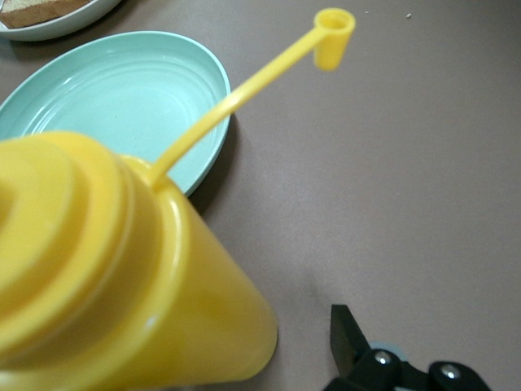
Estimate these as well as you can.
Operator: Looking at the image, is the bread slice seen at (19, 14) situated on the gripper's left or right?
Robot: left
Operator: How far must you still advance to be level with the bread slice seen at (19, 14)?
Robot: 20.4 centimeters
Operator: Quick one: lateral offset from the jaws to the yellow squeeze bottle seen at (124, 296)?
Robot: left by 1.1 centimeters
